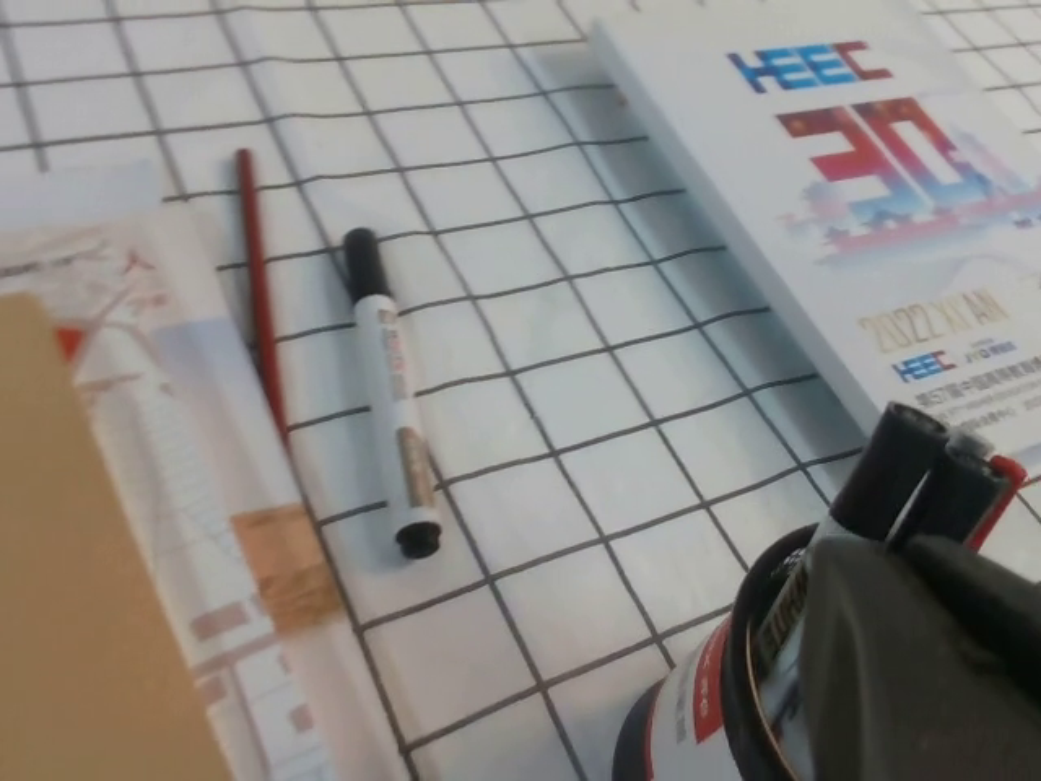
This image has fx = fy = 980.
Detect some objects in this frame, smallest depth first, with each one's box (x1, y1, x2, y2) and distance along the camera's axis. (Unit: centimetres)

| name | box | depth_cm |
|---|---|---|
| pen holder cup | [612, 526, 815, 781] | 23.4 |
| brown cardboard | [0, 296, 231, 781] | 25.0 |
| red pencil | [236, 148, 288, 444] | 36.8 |
| white box | [592, 3, 1041, 475] | 46.7 |

